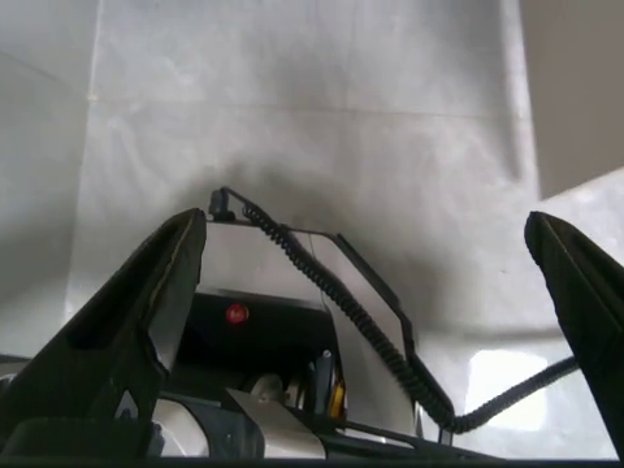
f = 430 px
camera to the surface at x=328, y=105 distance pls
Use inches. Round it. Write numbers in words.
Thirty-two inches.
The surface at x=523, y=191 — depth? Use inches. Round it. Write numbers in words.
Twenty-eight inches.
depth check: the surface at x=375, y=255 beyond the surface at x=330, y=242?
Yes.
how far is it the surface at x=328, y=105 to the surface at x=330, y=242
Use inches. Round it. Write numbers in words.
Fourteen inches.
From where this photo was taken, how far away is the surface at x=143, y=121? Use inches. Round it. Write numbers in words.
Thirty-six inches.
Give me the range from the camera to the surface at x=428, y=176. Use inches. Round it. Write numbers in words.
Thirty inches.
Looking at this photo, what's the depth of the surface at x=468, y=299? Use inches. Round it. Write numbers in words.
Twenty-nine inches.
